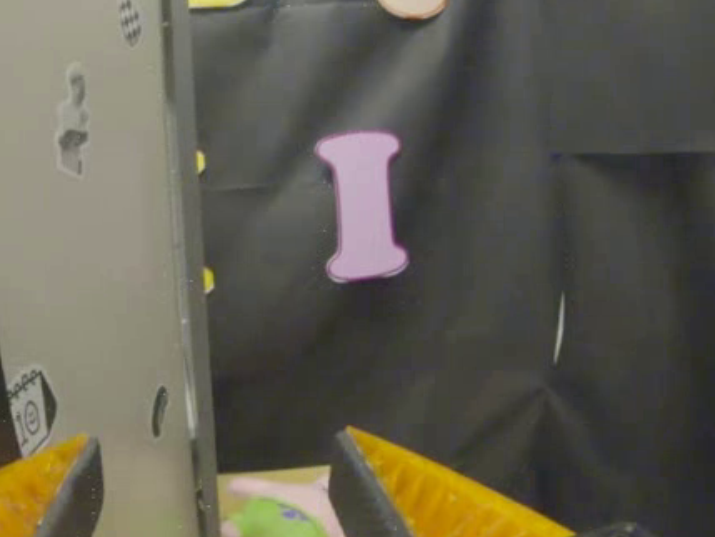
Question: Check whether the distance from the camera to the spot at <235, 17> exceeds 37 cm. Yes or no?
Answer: Yes.

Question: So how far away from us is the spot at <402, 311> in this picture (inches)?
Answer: That's 43.4 in.

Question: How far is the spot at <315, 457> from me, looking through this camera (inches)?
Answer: I'd estimate 44.8 in.

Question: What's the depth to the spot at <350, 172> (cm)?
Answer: The depth is 100.9 cm.

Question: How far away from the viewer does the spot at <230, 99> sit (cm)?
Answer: 93.7 cm or so.

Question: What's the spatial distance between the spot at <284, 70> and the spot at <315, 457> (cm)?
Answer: Looks like 91.5 cm.

